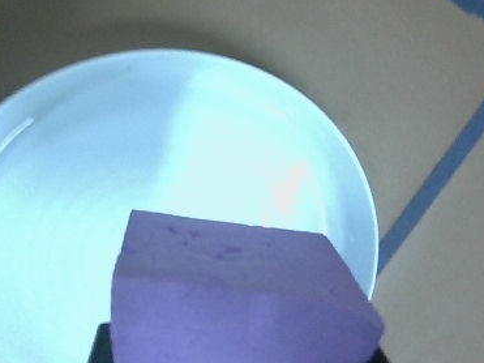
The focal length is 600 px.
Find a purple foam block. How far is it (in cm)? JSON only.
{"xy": [247, 327], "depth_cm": 12.8}
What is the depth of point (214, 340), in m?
0.128
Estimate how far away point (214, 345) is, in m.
0.128
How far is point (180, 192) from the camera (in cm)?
25.2
